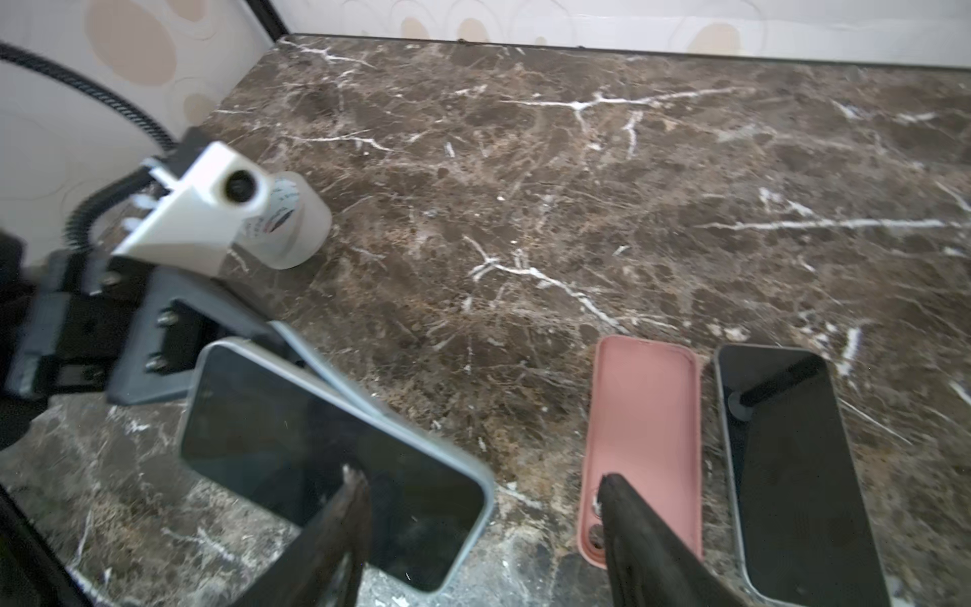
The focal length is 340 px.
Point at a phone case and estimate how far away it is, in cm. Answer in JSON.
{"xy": [645, 393], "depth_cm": 25.9}
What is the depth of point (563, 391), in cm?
27.5
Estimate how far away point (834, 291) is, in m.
0.26
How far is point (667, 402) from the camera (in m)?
0.25
